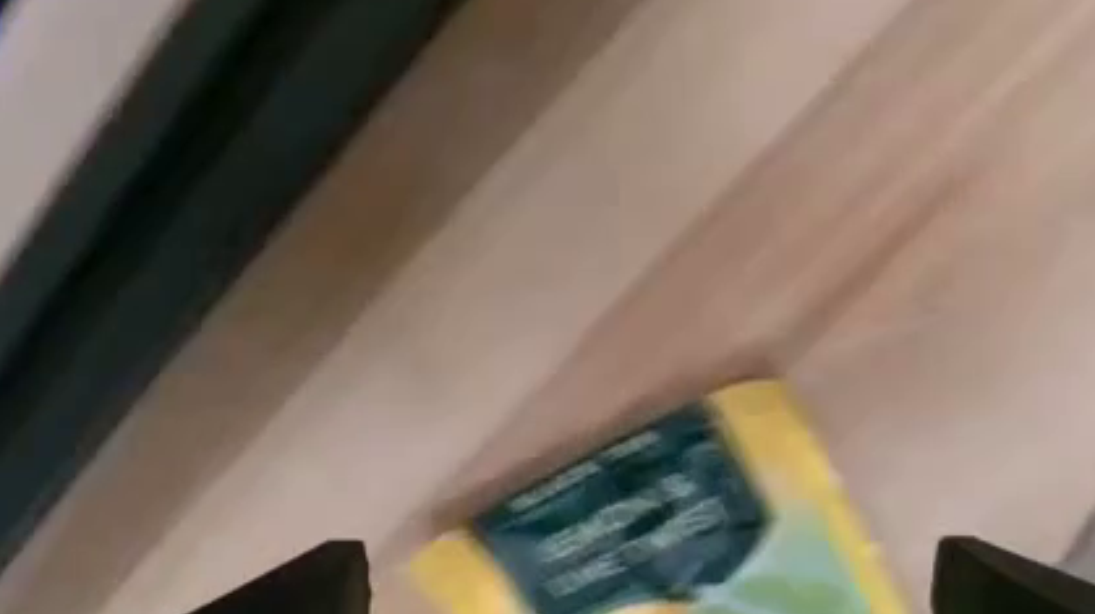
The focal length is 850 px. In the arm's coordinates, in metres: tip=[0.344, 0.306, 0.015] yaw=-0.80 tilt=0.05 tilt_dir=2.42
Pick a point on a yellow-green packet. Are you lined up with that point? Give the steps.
Yellow-green packet: at (667, 591)
Where the gripper would land: (656, 501)
Offset right in the image ≈ 0.002 m
Offset up in the image ≈ -0.016 m
Image right, in the arm's axes = (cos(yaw), sin(yaw)) = (cos(-0.80), sin(-0.80)) = (0.697, -0.717)
Image up, in the arm's axes = (-sin(yaw), cos(yaw)) = (0.717, 0.697)
Move = offset right × image right + offset up × image up = 0.002 × (0.697, -0.717) + (-0.016) × (0.717, 0.697) = (-0.010, -0.013) m
Target = tip + move = (0.344, 0.306) + (-0.010, -0.013) = (0.334, 0.293) m
Distance to move = √((-0.010)² + (-0.013)²) = 0.016 m
Lined up (within 0.02 m)? 0.016 < 0.02, so yes
